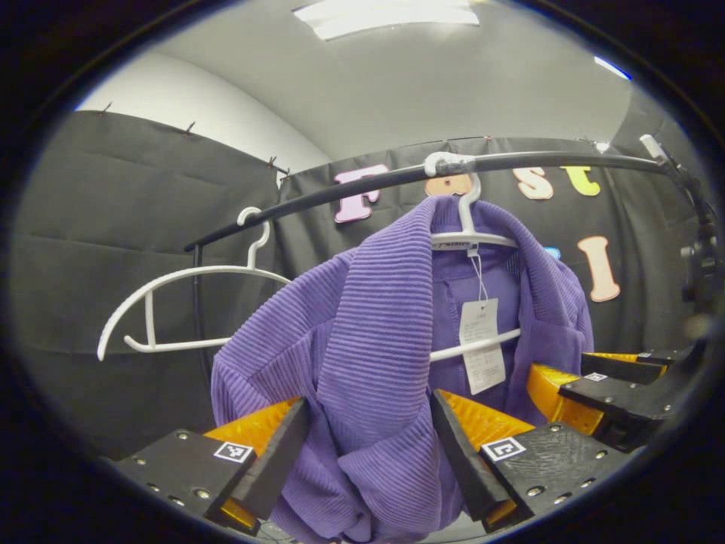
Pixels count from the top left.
Is pixel (342,350) farther from the camera than pixel (504,310), or is it the other way around?
[A] pixel (342,350)
[B] pixel (504,310)
B
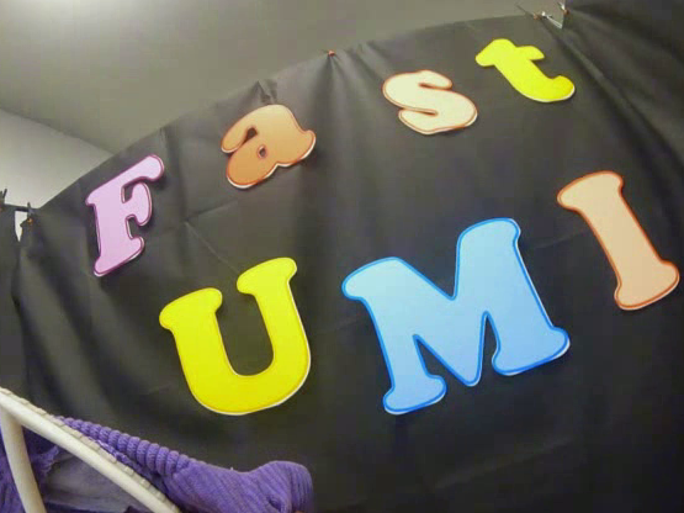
Is pixel (255,328) farther from the camera than pixel (114,276), or is it the other way around?
[A] pixel (255,328)
[B] pixel (114,276)
B
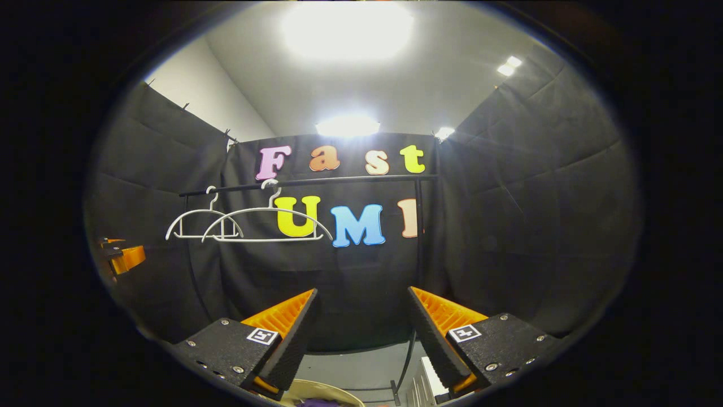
Is pixel (416,82) farther from the camera than pixel (357,281), or is it the other way around?
[A] pixel (357,281)
[B] pixel (416,82)
B
